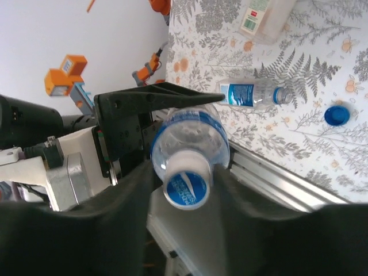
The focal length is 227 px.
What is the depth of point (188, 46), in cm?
63.0
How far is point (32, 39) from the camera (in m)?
0.57
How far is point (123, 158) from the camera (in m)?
0.23
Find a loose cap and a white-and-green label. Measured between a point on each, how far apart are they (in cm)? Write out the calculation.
Loose cap: pixel (336, 115), depth: about 34.0 cm
White-and-green label: pixel (252, 15), depth: about 37.3 cm
Gap across the image: about 20.6 cm
Depth gap = 37.3 - 34.0 = 3.3 cm
Total distance = sqrt(gap across the image^2 + depth gap^2) = sqrt(20.6^2 + 3.3^2) = 20.9 cm
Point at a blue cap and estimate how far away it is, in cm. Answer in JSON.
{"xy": [186, 188], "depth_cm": 13.4}
